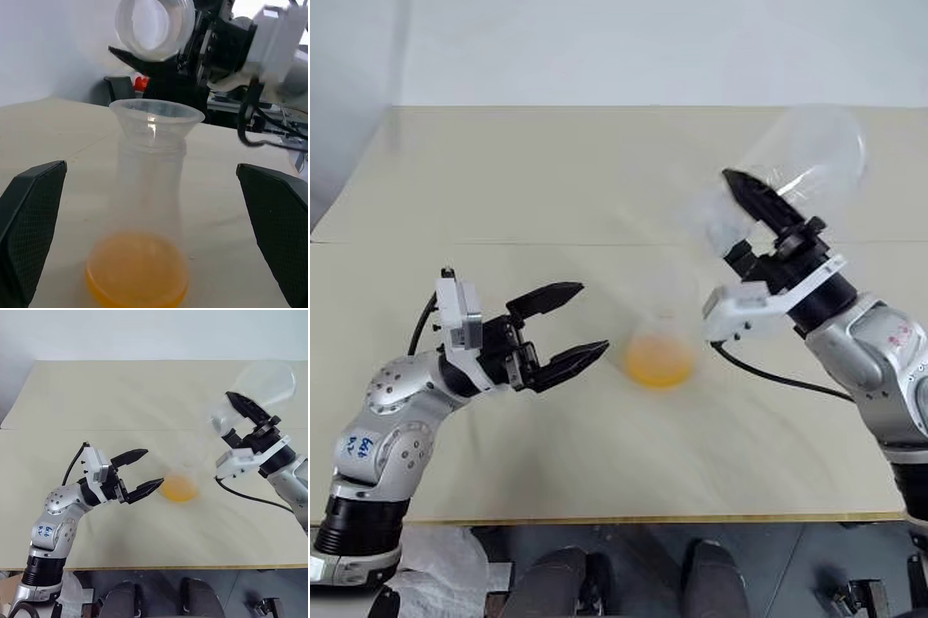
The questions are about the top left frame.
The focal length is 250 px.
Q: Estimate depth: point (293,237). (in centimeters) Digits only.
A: 6.9
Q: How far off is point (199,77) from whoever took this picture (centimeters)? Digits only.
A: 22.2
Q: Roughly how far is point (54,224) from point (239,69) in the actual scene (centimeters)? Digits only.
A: 19.3
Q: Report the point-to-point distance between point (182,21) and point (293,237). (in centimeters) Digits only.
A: 17.8
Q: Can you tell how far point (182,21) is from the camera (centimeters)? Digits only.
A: 19.6
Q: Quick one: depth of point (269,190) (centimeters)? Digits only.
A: 8.2
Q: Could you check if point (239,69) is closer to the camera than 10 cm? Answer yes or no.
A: No.
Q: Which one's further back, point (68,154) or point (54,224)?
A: point (68,154)
